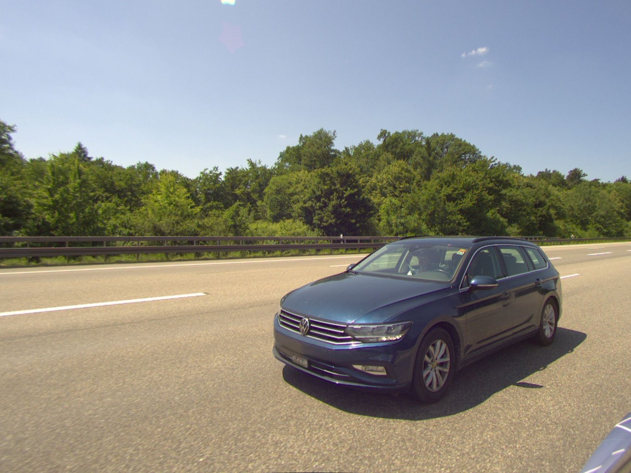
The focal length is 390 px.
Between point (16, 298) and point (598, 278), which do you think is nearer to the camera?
point (16, 298)

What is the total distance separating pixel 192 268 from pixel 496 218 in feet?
154

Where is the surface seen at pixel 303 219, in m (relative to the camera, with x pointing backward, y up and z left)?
(-34.21, 1.42, 1.01)

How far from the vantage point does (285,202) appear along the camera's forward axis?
2732 inches

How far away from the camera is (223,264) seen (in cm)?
1653

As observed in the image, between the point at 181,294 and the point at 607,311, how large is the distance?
28.6 ft

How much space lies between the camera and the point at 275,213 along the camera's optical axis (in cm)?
7058

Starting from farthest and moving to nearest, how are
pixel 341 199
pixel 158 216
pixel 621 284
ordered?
pixel 341 199
pixel 158 216
pixel 621 284

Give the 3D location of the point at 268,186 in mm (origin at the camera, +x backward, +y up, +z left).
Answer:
(-77394, 9569, 9337)

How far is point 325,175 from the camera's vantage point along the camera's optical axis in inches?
1320

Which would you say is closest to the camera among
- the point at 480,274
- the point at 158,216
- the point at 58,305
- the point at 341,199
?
the point at 480,274

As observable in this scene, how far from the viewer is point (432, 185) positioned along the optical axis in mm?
49831

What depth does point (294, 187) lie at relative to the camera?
7362cm

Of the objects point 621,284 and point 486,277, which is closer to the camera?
point 486,277

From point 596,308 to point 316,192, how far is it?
1045 inches

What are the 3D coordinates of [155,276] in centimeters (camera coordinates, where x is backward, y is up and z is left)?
(-1211, -120, 493)

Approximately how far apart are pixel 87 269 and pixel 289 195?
63.1 metres

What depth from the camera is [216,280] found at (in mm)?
11512

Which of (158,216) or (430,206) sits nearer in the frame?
(158,216)

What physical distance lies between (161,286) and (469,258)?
8.10m

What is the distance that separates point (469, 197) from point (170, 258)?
3922 cm

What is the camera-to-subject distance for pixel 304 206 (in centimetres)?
3276

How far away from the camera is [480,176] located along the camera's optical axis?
51113 mm
